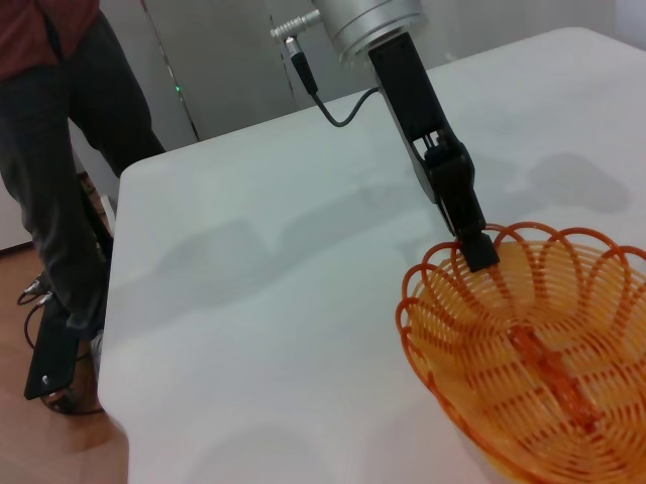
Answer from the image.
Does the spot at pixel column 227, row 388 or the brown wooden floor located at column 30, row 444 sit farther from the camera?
brown wooden floor located at column 30, row 444
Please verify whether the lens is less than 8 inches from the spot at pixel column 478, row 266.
no
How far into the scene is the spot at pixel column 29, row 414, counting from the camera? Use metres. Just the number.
1.586
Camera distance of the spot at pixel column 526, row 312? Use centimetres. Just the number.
37.2
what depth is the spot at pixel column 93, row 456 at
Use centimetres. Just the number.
141.9
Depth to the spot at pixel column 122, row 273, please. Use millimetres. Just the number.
537
